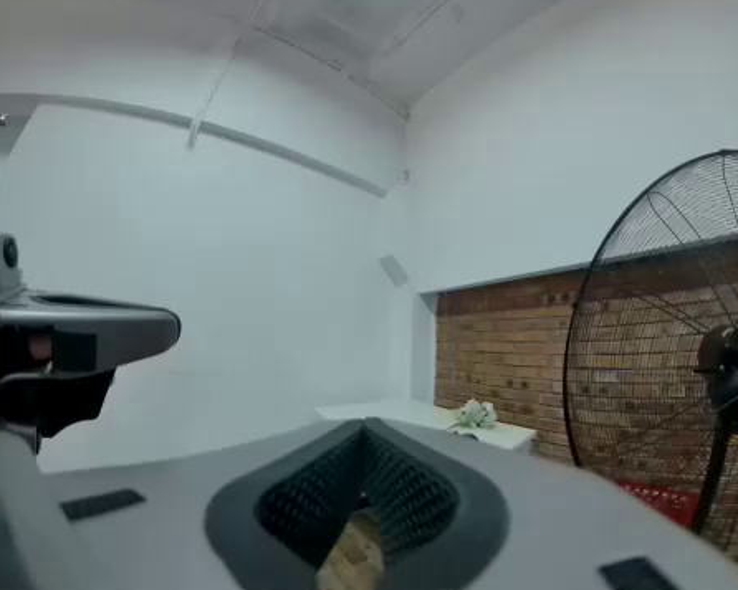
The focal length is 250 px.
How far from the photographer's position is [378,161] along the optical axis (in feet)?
5.486

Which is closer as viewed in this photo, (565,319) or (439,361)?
(565,319)

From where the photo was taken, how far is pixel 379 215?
1685mm

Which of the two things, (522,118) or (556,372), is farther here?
(522,118)

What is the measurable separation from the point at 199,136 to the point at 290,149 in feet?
1.671

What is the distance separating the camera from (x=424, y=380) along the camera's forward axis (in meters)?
1.522

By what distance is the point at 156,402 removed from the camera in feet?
2.736

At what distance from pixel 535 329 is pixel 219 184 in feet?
5.698

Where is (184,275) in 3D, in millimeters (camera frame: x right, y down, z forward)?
(-835, -91, 975)

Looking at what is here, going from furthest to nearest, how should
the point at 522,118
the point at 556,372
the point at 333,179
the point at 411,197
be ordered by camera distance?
1. the point at 411,197
2. the point at 333,179
3. the point at 522,118
4. the point at 556,372

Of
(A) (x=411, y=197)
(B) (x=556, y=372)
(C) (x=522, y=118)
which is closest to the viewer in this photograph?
(B) (x=556, y=372)

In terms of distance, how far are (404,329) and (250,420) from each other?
1.013 metres

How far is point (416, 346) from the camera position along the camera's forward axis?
152.0 cm

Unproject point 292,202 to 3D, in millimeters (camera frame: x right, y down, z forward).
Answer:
(-434, -525, 1329)

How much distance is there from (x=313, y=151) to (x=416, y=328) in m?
1.262

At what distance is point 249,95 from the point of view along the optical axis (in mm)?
1149

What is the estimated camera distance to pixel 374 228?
1655mm

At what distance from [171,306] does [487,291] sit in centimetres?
159.9

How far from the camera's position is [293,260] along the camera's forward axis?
1296 mm

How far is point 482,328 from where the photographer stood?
4.377 ft

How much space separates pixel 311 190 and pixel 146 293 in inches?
40.73

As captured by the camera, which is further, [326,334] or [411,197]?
[411,197]

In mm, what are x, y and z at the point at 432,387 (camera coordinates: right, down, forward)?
(416, 604, 1549)
